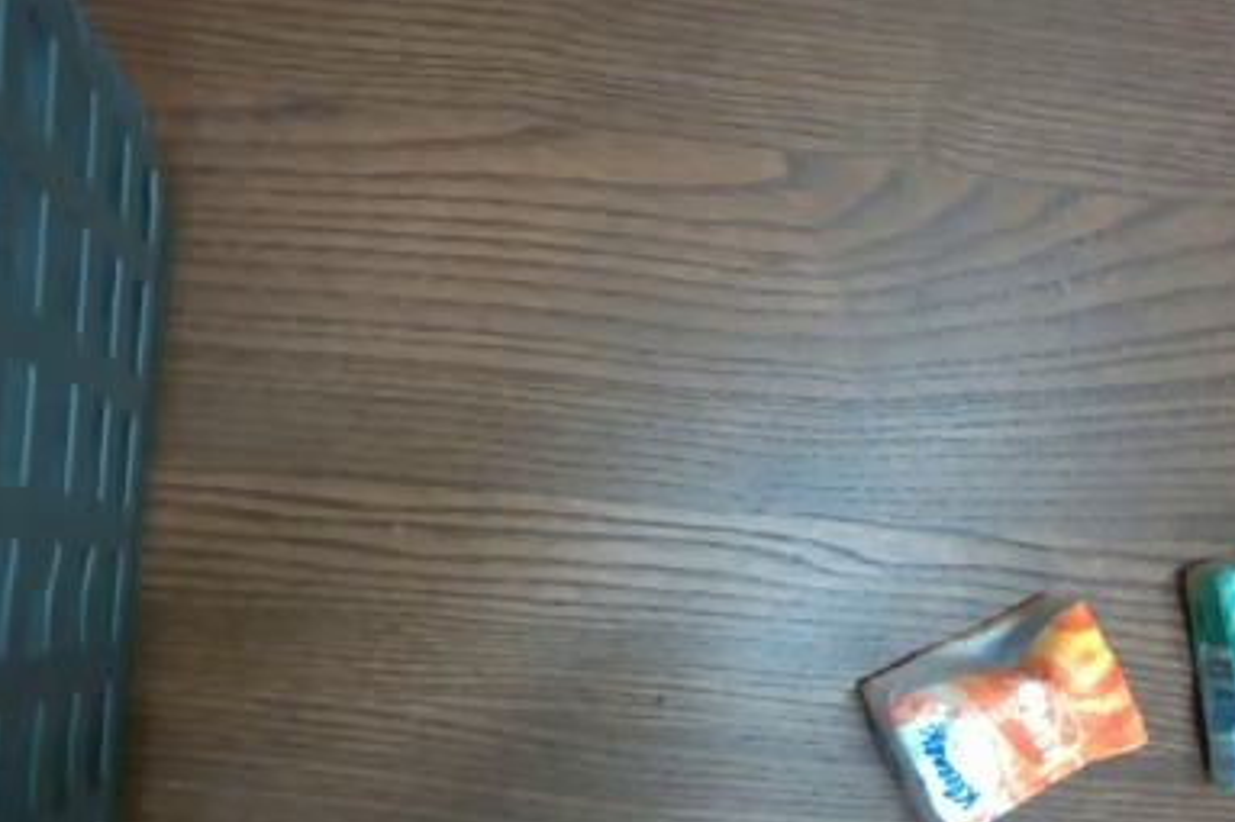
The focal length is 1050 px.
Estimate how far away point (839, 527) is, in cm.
34.7
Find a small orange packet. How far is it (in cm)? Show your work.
Pixel: (1007, 707)
Opposite edges: (897, 769), (1113, 661)
Size in pixels = √((1113 − 897)² + (769 − 661)²) = 241 px
True size ≈ 7.5 cm
Distance = focal length × true size / size in pixels = 1050 × 7.5 / 241 = 32.7 cm
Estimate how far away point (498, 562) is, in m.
0.336
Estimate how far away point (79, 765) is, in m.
0.271
